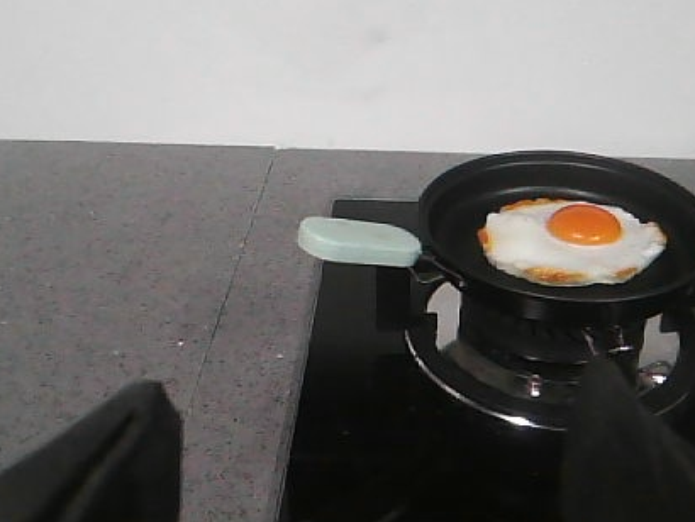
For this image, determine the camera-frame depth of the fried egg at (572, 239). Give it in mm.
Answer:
Roughly 466 mm.
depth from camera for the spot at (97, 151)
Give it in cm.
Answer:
Roughly 74.7 cm.
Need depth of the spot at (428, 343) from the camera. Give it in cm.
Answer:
Roughly 48.8 cm.
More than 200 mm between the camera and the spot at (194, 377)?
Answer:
Yep.
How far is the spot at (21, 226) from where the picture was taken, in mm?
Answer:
Roughly 640 mm.
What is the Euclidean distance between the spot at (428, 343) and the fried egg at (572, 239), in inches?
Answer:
Roughly 4.0 in.
